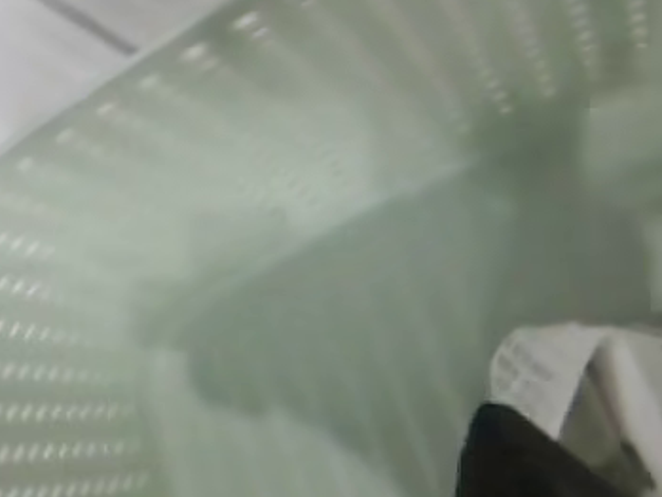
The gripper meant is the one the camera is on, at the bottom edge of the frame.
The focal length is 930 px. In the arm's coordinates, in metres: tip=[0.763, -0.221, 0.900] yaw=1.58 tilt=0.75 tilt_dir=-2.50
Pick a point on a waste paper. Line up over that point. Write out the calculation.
Waste paper: at (651, 386)
Going straight down, the gripper lands at: (453, 455)
Gap right in the image ~ 0.047 m
Gap up in the image ~ 0.014 m
Image right, in the arm's axes = (cos(yaw), sin(yaw)) = (cos(1.58), sin(1.58)) = (-0.009, 1.000)
Image up, in the arm's axes = (-sin(yaw), cos(yaw)) = (-1.000, -0.009)
Move = gap right * image right + gap up * image up = 0.047 * (-0.009, 1.000) + 0.014 * (-1.000, -0.009) = (-0.014, 0.047) m
New position = tip + move = (0.763, -0.221) + (-0.014, 0.047) = (0.749, -0.174) m
Distance to move = sqrt((-0.014)**2 + 0.047**2) = 0.049 m
Lined up already (within 0.02 m)? 0.049 >= 0.02, so no
